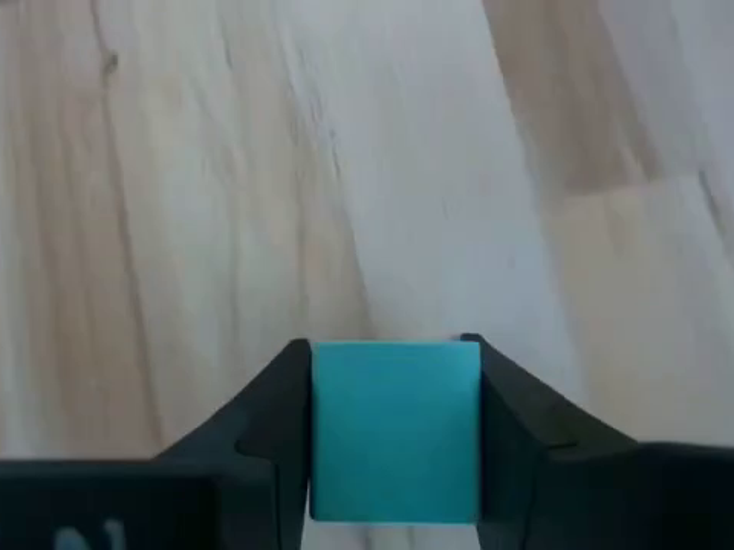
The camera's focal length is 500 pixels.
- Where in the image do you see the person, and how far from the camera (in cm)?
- I'd need a view that shows the person, and this one doesn't.
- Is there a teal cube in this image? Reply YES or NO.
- YES.
